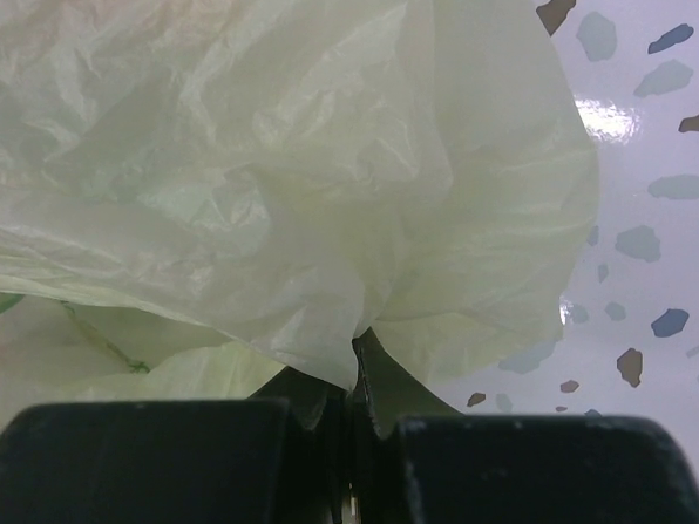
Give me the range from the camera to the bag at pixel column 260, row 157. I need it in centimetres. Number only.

15.3

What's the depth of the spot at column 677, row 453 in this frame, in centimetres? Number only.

3.2

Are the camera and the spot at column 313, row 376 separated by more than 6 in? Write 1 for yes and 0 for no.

0

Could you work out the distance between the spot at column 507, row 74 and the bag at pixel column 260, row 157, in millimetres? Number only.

104

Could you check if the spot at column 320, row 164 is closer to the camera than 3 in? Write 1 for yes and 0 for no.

0

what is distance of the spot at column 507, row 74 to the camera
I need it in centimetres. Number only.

18.2

